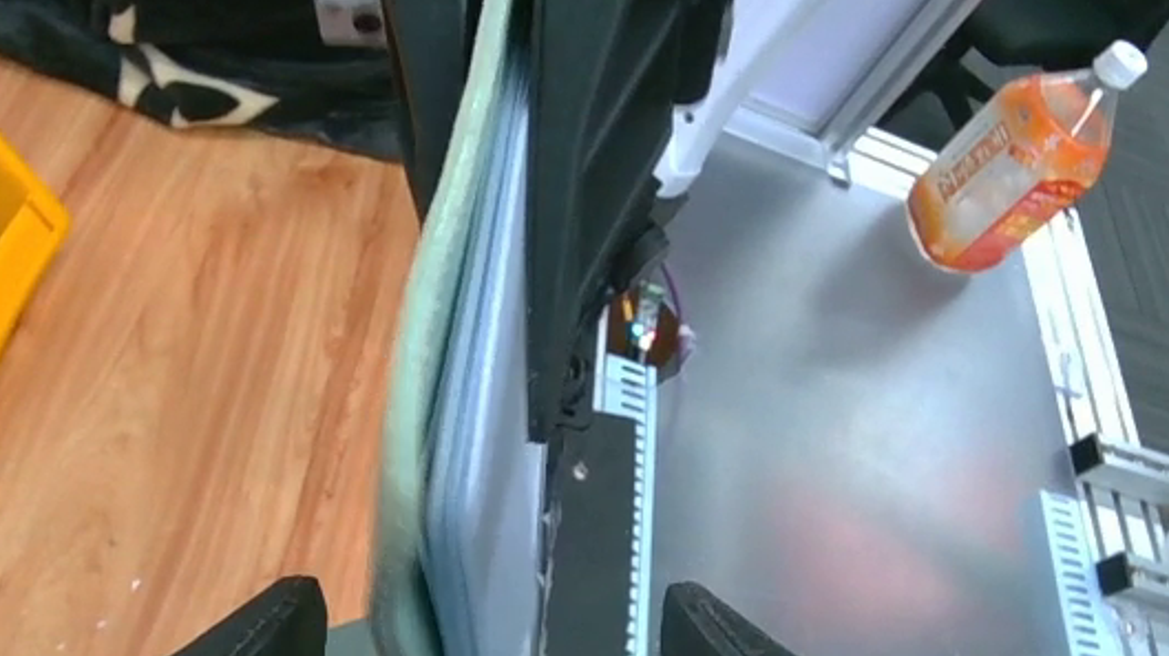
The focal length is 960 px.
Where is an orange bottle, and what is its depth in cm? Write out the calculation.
Position in the image: (1010, 171)
Edges: (985, 107), (1077, 199)
Size in the image = sqrt((1077 - 985)^2 + (199 - 107)^2) = 130 px
Actual size ≈ 10.3 cm
Depth = focal length * actual size / size in the image = 960 * 10.3 / 130 = 76.1 cm
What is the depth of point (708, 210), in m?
0.775
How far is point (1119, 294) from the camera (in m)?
2.490
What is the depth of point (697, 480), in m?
0.642
